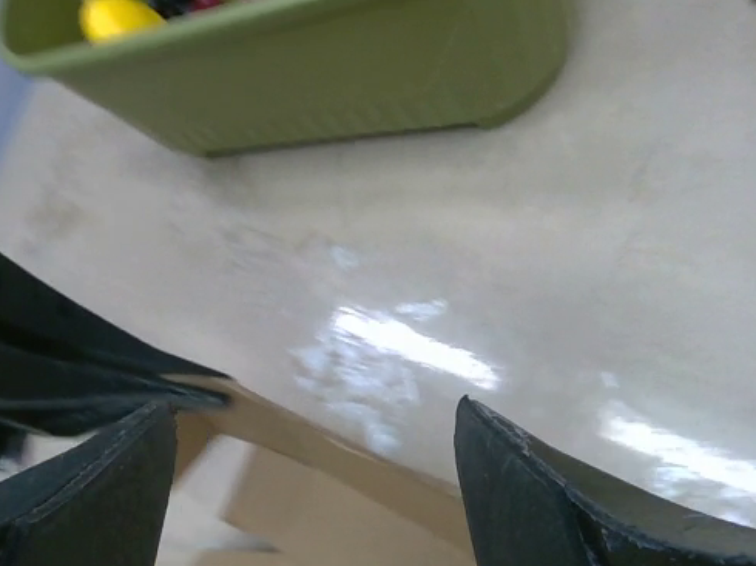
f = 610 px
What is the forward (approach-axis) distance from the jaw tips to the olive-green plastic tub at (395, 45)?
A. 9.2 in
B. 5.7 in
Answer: A. 9.2 in
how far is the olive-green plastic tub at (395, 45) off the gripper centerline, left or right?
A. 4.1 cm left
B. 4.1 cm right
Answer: B. 4.1 cm right
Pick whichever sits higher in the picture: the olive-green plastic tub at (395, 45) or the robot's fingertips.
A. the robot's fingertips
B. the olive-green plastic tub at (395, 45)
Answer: B. the olive-green plastic tub at (395, 45)
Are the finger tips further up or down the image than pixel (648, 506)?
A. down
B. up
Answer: B. up
